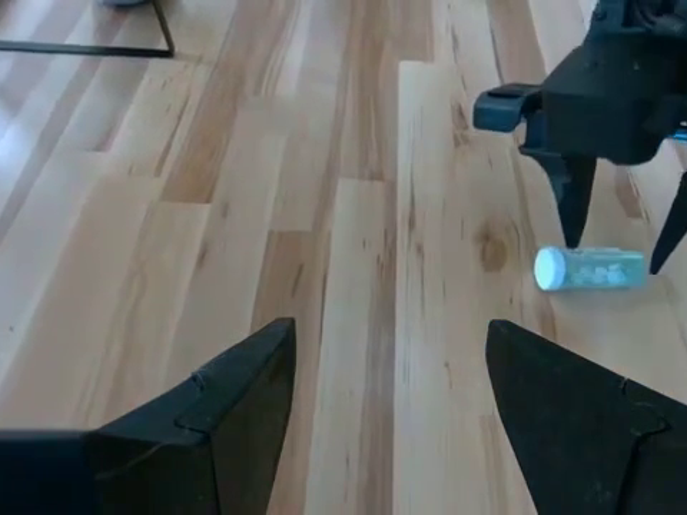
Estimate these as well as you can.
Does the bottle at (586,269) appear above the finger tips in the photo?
yes
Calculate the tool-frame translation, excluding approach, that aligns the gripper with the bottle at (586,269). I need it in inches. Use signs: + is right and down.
(5.1, 1.9)
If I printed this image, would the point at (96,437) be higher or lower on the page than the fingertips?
lower
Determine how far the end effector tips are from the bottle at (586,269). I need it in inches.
8.7
